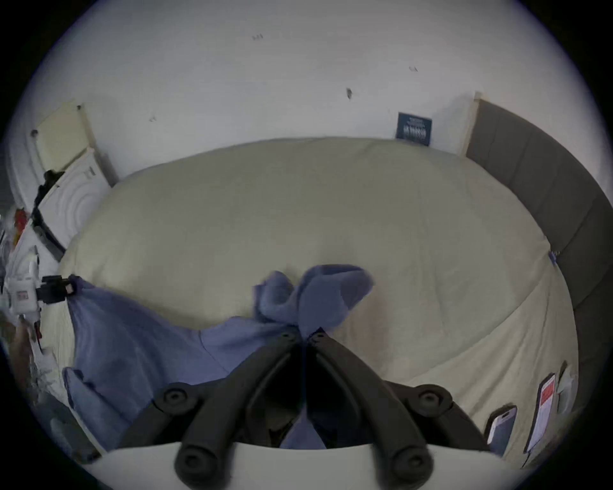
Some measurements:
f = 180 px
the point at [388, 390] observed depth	0.045m.
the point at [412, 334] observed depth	0.176m.
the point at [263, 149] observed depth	0.593m.
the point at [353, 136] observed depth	0.685m.
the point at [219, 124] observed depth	0.643m.
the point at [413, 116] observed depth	0.569m.
